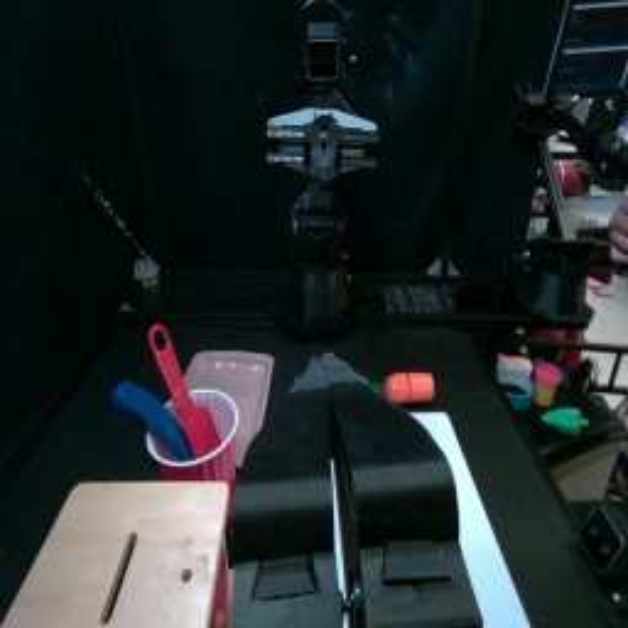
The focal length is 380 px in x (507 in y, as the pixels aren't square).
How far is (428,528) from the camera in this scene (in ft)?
0.235

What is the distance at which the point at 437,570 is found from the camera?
0.070 m

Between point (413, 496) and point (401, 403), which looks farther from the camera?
point (401, 403)

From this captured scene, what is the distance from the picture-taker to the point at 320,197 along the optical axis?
742 mm

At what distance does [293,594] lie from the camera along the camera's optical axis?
6.8 cm

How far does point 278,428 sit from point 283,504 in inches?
0.95

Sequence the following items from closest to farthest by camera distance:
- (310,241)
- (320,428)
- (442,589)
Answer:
(442,589), (320,428), (310,241)

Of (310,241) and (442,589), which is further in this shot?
(310,241)

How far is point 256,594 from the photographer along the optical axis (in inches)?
2.67

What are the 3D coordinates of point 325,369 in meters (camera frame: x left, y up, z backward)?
(-0.004, -0.015, -0.137)

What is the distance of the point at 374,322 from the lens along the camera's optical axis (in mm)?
830

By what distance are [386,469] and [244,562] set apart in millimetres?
31

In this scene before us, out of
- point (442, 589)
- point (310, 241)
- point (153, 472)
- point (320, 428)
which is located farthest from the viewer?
point (310, 241)

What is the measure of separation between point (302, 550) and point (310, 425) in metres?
0.029

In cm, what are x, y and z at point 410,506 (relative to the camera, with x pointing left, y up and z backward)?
(-1.8, -2.7, -7.2)

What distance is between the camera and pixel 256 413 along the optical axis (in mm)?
626

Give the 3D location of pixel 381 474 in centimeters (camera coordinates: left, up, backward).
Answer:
(-1.4, -2.5, -7.9)

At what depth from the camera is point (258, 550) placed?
0.071 meters

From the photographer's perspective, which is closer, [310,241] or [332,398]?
[332,398]

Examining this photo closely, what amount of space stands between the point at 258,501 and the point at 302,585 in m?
0.014

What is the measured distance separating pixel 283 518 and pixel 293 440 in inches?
0.79

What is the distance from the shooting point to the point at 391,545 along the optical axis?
7.4cm
